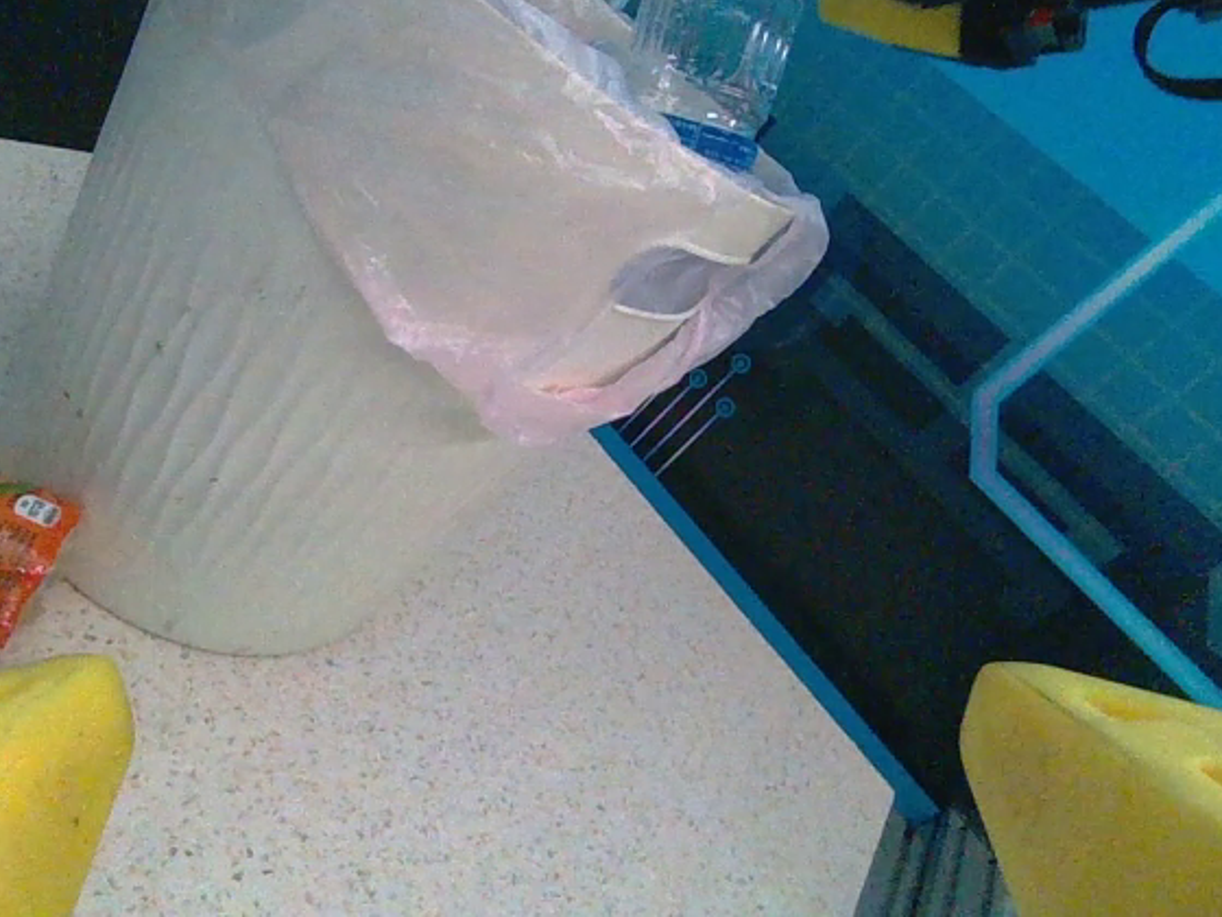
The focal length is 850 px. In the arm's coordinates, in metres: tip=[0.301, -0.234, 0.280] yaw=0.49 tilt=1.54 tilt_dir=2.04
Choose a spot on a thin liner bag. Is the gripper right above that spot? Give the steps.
Thin liner bag: at (492, 197)
Spot straight below the gripper: below the picture
Gap right in the picture ≈ -0.016 m
Gap up in the picture ≈ 0.173 m
Picture right, in the arm's axes = (cos(yaw), sin(yaw)) = (cos(0.49), sin(0.49)) = (0.882, 0.471)
Picture up, in the arm's axes = (-sin(yaw), cos(yaw)) = (-0.471, 0.882)
Move = gap right × picture right + gap up × picture up = -0.016 × (0.882, 0.471) + 0.173 × (-0.471, 0.882) = (-0.096, 0.145) m
Goal = tip + move = (0.301, -0.234) + (-0.096, 0.145) = (0.205, -0.089) m
Distance to move = √((-0.096)² + 0.145²) = 0.174 m
Lined up (within 0.02 m)? 0.174 ≥ 0.02, so no
